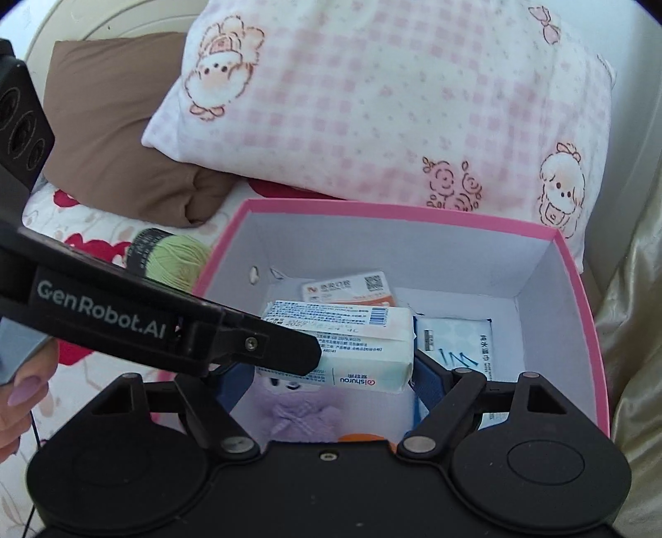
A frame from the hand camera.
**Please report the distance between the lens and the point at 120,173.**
Approximately 389 millimetres.

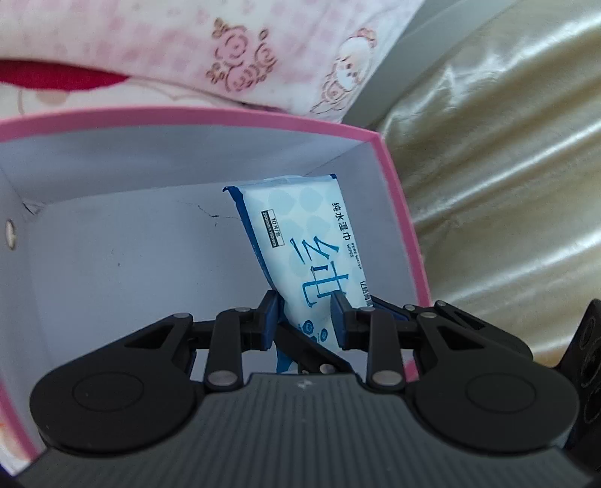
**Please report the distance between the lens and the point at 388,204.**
Approximately 237 millimetres.

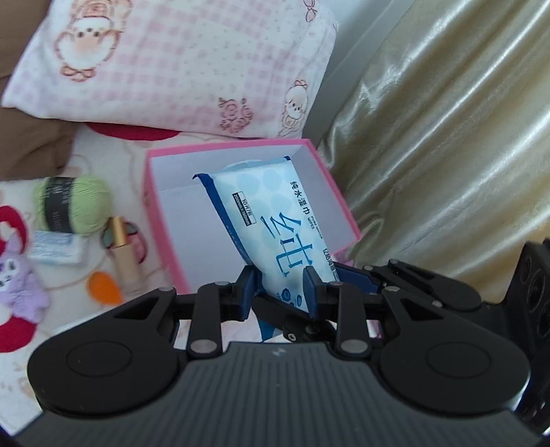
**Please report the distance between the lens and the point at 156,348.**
Approximately 56 millimetres.

